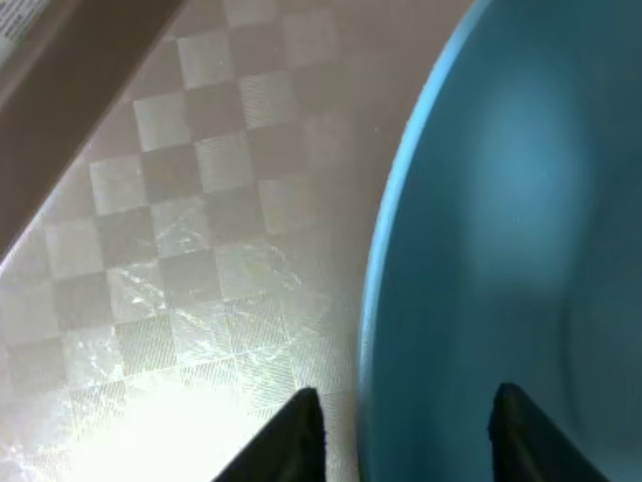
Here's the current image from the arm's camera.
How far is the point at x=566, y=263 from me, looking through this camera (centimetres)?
The camera is 11.2cm from the point at x=566, y=263.
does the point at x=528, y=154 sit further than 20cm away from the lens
no
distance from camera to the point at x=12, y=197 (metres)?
Looks like 0.131m.
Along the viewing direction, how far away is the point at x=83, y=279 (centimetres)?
Somewhere near 13.1cm.
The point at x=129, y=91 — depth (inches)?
I'd estimate 5.2in.
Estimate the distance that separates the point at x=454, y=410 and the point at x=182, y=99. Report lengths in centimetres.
About 9.3cm.
